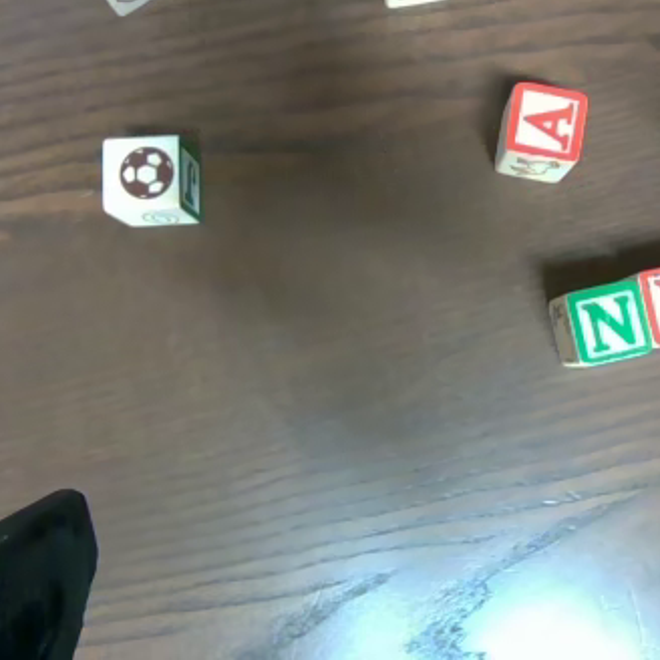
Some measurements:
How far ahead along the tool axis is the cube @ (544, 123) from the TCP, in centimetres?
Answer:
Around 20 cm forward.
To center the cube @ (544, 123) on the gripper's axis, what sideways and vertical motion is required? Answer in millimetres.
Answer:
Shift 57 mm right and 21 mm up.
